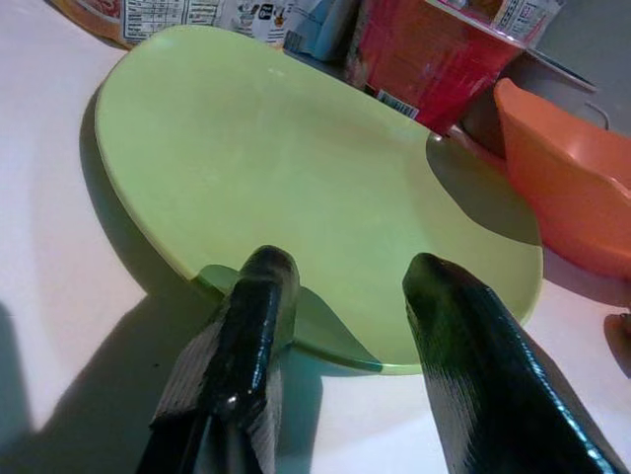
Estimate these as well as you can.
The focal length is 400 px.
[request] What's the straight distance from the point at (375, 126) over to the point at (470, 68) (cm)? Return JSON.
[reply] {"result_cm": 7.6}
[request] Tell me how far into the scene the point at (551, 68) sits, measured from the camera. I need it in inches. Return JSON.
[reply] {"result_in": 12.3}
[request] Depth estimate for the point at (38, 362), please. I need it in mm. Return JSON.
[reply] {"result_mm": 91}
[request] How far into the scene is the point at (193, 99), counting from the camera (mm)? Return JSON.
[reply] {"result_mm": 201}
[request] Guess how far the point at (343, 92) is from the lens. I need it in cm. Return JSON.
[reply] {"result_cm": 28.5}
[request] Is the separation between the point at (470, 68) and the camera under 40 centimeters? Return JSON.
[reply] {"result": true}
